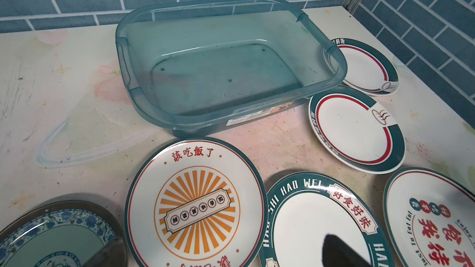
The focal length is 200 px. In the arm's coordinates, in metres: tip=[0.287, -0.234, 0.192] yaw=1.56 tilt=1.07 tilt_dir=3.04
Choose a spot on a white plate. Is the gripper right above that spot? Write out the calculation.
White plate: pixel (195, 214)
Spot straight below the gripper: (198, 258)
Offset right in the image: about -0.009 m
Offset up in the image: about 0.047 m
Image right, in the arm's axes = (cos(yaw), sin(yaw)) = (cos(1.56), sin(1.56)) = (0.011, 1.000)
Image up, in the arm's axes = (-sin(yaw), cos(yaw)) = (-1.000, 0.011)
Move = offset right * image right + offset up * image up = -0.009 * (0.011, 1.000) + 0.047 * (-1.000, 0.011) = (-0.047, -0.008) m
Goal = tip + move = (0.287, -0.234) + (-0.047, -0.008) = (0.240, -0.242) m
Distance to move = sqrt((-0.047)^2 + (-0.008)^2) = 0.048 m
Lined up (within 0.02 m)? 0.048 >= 0.02, so no
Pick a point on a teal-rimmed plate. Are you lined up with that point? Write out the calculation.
Teal-rimmed plate: pixel (315, 208)
Spot straight below the gripper: (198, 258)
Offset right in the image: about 0.167 m
Offset up in the image: about 0.059 m
Image right, in the arm's axes = (cos(yaw), sin(yaw)) = (cos(1.56), sin(1.56)) = (0.011, 1.000)
Image up, in the arm's axes = (-sin(yaw), cos(yaw)) = (-1.000, 0.011)
Move = offset right * image right + offset up * image up = 0.167 * (0.011, 1.000) + 0.059 * (-1.000, 0.011) = (-0.057, 0.168) m
Goal = tip + move = (0.287, -0.234) + (-0.057, 0.168) = (0.230, -0.066) m
Distance to move = sqrt((-0.057)^2 + 0.168^2) = 0.177 m
Lined up (within 0.02 m)? 0.177 >= 0.02, so no
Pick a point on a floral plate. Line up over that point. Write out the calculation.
Floral plate: pixel (43, 247)
Spot straight below the gripper: (198, 258)
Offset right in the image: about -0.180 m
Offset up in the image: about 0.010 m
Image right, in the arm's axes = (cos(yaw), sin(yaw)) = (cos(1.56), sin(1.56)) = (0.011, 1.000)
Image up, in the arm's axes = (-sin(yaw), cos(yaw)) = (-1.000, 0.011)
Move = offset right * image right + offset up * image up = -0.180 * (0.011, 1.000) + 0.010 * (-1.000, 0.011) = (-0.012, -0.180) m
Goal = tip + move = (0.287, -0.234) + (-0.012, -0.180) = (0.275, -0.414) m
Distance to move = sqrt((-0.012)^2 + (-0.180)^2) = 0.180 m
Lined up before the move (within 0.02 m)? 0.180 >= 0.02, so no
